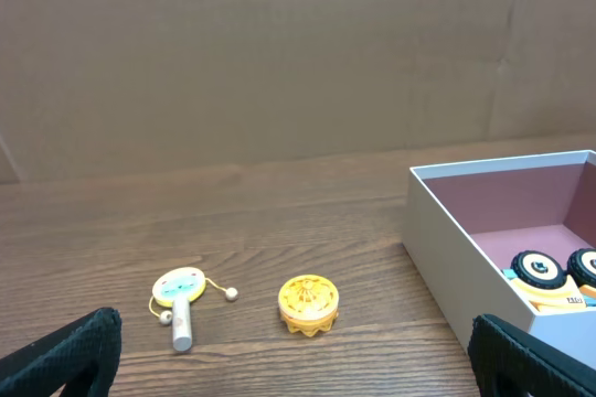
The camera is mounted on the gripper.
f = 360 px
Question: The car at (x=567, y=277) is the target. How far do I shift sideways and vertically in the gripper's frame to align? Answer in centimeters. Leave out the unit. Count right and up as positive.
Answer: 18.9, -8.5

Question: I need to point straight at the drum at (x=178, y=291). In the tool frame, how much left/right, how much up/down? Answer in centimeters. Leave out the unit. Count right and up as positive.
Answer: -11.2, -15.3

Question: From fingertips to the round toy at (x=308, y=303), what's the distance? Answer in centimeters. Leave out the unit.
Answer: 21.0

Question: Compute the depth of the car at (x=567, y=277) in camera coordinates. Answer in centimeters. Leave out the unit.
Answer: 24.7

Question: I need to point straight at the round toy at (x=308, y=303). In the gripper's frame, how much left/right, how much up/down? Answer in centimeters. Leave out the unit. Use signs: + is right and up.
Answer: 0.9, -13.7

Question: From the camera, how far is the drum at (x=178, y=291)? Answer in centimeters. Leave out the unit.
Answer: 33.6

